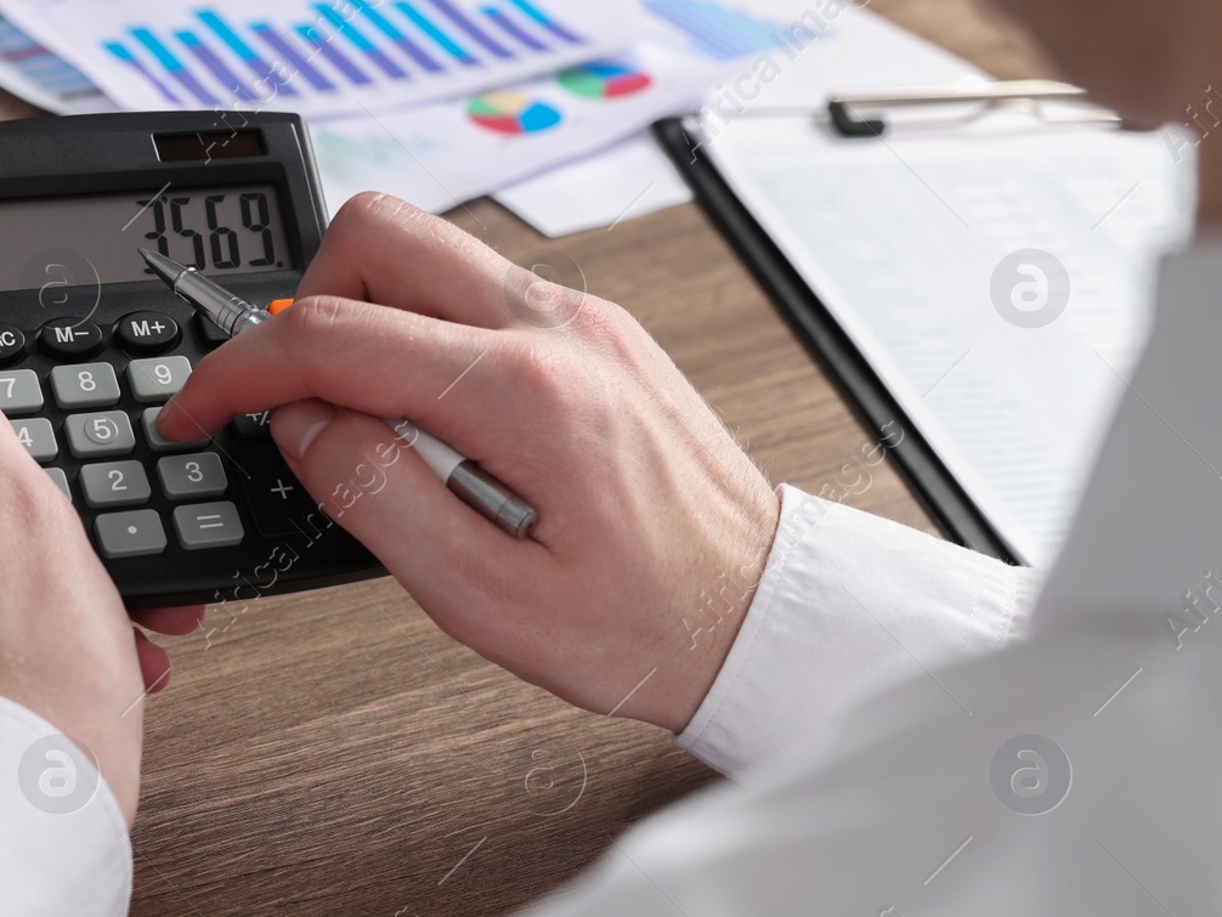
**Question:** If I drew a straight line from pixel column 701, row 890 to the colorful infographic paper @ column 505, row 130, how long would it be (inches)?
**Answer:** 17.6in

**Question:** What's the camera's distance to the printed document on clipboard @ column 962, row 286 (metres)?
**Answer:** 0.768m

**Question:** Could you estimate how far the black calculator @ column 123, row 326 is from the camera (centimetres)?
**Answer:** 62.2cm

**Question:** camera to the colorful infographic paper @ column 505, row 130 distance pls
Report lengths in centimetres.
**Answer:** 80.9cm

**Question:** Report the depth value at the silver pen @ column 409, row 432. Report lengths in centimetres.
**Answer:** 57.1cm

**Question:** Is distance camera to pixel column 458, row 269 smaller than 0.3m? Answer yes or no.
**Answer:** No

